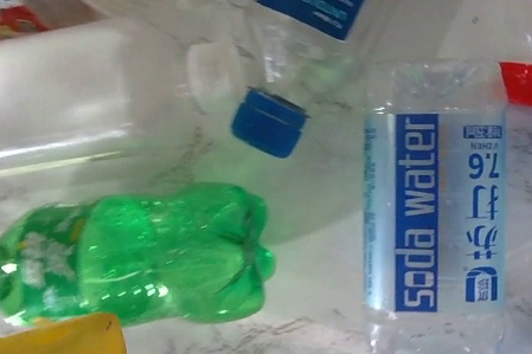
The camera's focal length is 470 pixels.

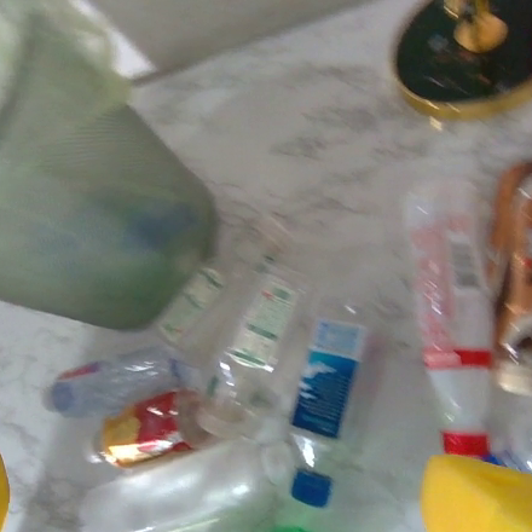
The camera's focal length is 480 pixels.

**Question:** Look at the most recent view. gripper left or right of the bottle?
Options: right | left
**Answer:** right

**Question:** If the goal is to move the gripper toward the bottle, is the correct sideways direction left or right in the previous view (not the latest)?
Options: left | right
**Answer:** right

